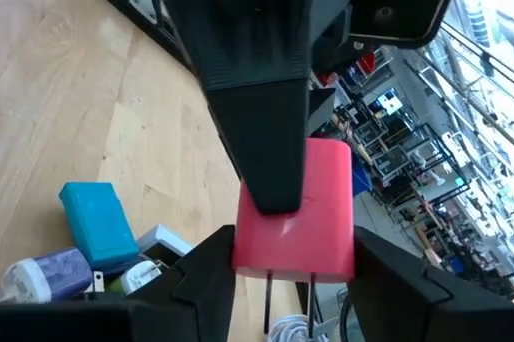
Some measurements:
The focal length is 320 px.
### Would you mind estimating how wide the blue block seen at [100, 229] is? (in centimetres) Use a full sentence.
The blue block seen at [100, 229] has a width of 3.7 cm.

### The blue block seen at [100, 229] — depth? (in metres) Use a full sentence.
The blue block seen at [100, 229] lies at roughly 0.218 m from the camera.

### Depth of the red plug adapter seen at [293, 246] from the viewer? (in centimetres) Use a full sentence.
From where the picture was taken, the red plug adapter seen at [293, 246] is about 7.7 cm away.

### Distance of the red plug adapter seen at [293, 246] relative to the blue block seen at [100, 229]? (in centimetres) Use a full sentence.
The actual distance between the blue block seen at [100, 229] and the red plug adapter seen at [293, 246] is close to 18.2 cm.

